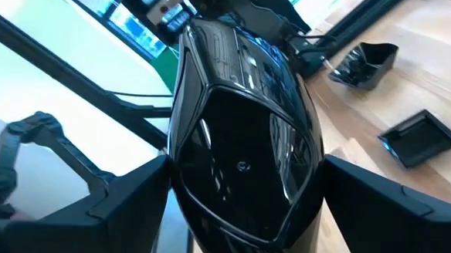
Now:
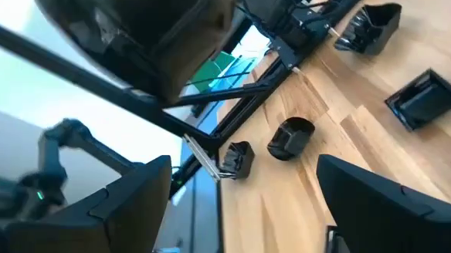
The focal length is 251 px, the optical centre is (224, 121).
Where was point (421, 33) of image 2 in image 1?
[415, 75]
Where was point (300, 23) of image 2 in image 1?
[296, 52]
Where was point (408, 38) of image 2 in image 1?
[402, 78]
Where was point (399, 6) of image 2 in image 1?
[395, 47]
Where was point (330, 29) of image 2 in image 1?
[325, 61]
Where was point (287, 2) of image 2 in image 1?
[285, 31]
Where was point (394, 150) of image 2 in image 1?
hidden
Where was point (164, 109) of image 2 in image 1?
[145, 118]
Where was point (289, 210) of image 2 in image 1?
hidden
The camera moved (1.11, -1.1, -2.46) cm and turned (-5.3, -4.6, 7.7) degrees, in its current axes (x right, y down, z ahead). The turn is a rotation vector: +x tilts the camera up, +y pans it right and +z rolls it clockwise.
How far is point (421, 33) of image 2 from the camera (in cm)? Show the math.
Match in image 1: (415, 75)
Lens distortion: small
With the camera's turn undone = (415, 75) rotated by (5.3, 4.6, -7.7) degrees = (444, 17)
Parallax in x = 444 - 421 = 23 px
Pixels from centre = 444 - 224 = 220 px
Depth = (focal length · move right - pixels from centre · move ahead) / parallax = (251 · 1.11 - 220 · (-2.46)) / 23 = (278.61 - (-541.2)) / 23 = 819.81 / 23 = 35.6 cm
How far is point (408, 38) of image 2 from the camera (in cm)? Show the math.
Match in image 1: (402, 78)
Lens distortion: small
With the camera's turn undone = (402, 78) rotated by (5.3, 4.6, -7.7) degrees = (430, 23)
Parallax in x = 430 - 408 = 22 px
Pixels from centre = 430 - 224 = 206 px
Depth = (focal length · move right - pixels from centre · move ahead) / parallax = (251 · 1.11 - 206 · (-2.46)) / 22 = (278.61 - (-506.76)) / 22 = 785.37 / 22 = 35.7 cm
